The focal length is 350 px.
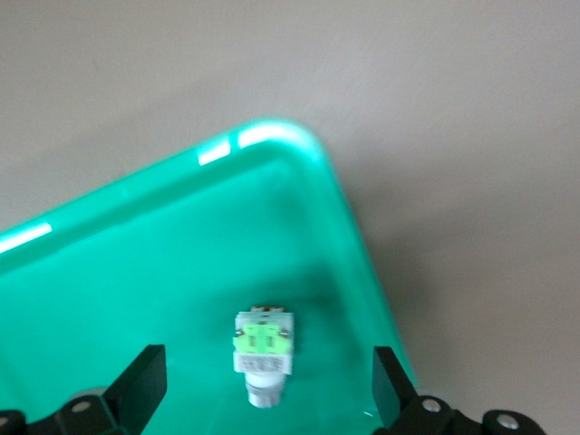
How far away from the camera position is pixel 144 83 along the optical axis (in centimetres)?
23.0

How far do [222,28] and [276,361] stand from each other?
0.710ft

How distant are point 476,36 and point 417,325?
0.630 ft

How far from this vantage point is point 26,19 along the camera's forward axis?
0.744 feet

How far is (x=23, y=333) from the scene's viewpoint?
270 mm

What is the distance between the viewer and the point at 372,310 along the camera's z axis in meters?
0.226

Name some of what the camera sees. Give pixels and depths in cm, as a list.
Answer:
- green tray (137, 263): 25.4 cm
- whitish-grey green-faced button (265, 349): 23.0 cm

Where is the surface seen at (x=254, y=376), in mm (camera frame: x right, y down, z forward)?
(-26, 104, 235)

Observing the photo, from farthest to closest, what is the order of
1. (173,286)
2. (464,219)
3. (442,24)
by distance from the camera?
(173,286) → (464,219) → (442,24)

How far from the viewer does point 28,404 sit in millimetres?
283

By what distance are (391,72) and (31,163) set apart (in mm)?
253

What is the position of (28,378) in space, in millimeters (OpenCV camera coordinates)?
(-211, 125, 278)

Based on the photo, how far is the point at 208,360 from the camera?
26.6 cm

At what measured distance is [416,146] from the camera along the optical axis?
8.91 inches

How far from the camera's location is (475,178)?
0.747 ft

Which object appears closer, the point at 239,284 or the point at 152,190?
the point at 152,190

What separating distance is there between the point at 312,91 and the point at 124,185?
13.4 cm

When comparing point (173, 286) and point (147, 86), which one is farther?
point (173, 286)
